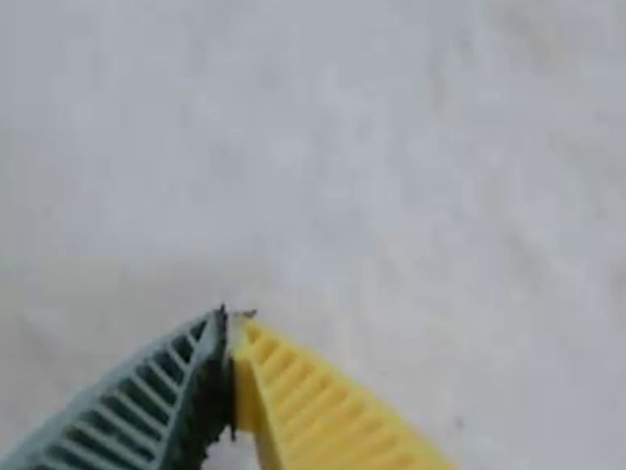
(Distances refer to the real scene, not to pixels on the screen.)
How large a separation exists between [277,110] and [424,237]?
4.0cm

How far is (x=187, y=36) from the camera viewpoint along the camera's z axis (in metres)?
0.153

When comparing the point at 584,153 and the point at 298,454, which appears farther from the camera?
the point at 584,153

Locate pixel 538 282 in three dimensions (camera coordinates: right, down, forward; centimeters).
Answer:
(4.2, 0.9, 14.1)

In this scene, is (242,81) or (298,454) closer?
(298,454)

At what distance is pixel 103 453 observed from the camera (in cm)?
9.5

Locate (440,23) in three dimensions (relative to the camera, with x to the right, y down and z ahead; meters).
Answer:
(0.026, -0.043, 0.149)

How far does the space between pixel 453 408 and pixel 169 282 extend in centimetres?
6.0

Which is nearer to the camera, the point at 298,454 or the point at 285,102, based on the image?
the point at 298,454

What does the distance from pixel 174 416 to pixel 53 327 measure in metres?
0.057

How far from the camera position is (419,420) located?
0.139 metres

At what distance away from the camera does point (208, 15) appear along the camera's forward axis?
154 mm

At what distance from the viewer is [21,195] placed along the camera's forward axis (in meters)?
0.152

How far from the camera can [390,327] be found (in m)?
0.141

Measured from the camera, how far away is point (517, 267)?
0.141m

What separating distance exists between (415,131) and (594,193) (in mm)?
36

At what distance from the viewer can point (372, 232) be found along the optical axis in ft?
0.474

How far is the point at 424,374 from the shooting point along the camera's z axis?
0.459 ft

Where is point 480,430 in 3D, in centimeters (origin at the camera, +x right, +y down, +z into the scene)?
(3.1, 3.6, 13.8)

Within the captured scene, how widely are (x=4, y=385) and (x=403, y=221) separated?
8.7 centimetres
